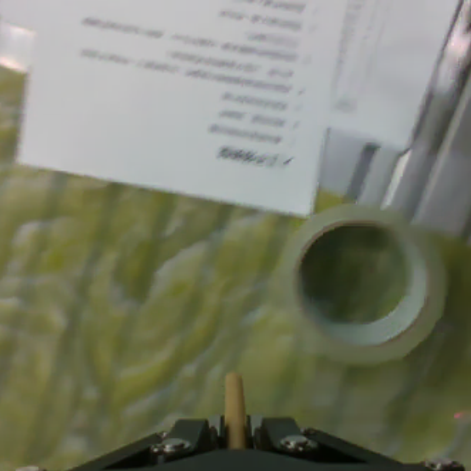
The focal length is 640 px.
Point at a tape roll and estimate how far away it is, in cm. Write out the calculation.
Location: (374, 342)
Opposite edges: (320, 213), (409, 352)
Apparent size = √((409 − 320)² + (352 − 213)²) = 165 px
Physical size ≈ 9.9 cm
Depth = focal length × physical size ÷ apparent size = 640 × 9.9 ÷ 165 = 38.4 cm
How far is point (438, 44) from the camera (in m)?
0.424
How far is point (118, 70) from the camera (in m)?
0.447
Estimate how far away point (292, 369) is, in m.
0.457
